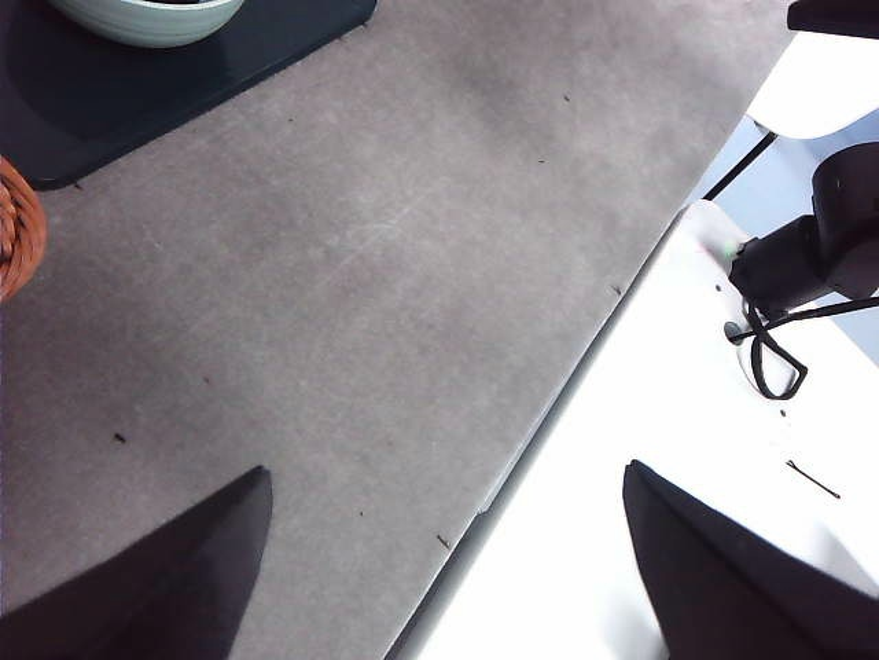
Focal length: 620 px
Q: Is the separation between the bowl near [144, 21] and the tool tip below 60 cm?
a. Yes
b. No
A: a
